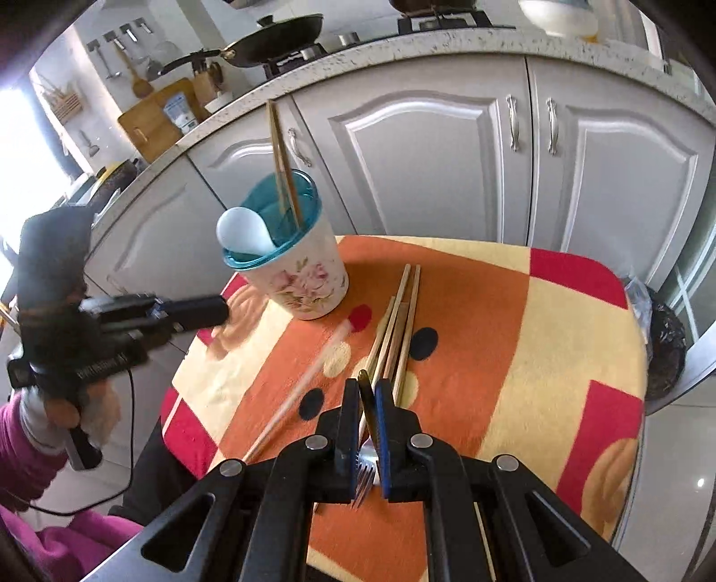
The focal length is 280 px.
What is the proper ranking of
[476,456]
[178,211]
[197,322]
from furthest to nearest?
1. [178,211]
2. [476,456]
3. [197,322]

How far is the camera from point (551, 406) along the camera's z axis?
0.622 ft

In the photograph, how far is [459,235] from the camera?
613 mm

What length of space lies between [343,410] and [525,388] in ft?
0.628

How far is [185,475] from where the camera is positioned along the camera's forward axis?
26.4 cm

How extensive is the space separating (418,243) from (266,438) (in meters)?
0.299

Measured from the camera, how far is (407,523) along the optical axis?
7.04 inches

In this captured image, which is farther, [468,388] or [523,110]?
[523,110]

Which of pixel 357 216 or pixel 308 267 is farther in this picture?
pixel 357 216

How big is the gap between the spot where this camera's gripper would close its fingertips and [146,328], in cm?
13.5

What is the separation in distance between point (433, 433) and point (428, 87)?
504 mm

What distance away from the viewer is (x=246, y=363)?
33.2cm

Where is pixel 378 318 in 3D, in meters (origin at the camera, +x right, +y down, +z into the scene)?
(0.020, 0.000, 0.303)

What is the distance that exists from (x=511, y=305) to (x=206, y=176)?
35.32 inches

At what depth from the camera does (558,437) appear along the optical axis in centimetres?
17.3

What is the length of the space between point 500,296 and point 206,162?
0.841 m

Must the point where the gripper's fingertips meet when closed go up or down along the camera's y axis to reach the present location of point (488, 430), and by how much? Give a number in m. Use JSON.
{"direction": "down", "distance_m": 0.059}

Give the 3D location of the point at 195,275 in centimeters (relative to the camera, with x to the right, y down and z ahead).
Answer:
(-53.4, -13.8, 77.0)

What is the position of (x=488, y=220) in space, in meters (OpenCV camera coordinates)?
(0.284, -0.216, 0.539)

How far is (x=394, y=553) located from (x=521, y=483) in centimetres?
18.7

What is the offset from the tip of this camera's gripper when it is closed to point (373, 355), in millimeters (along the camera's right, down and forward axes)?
(11, 1, 146)

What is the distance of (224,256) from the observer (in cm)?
26.7

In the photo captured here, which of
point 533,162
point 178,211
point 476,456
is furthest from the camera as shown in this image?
point 178,211

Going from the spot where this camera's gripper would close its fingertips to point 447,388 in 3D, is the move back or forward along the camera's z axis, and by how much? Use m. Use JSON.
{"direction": "forward", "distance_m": 0.106}

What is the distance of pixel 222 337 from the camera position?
0.377 metres

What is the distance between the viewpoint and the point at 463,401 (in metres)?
0.224
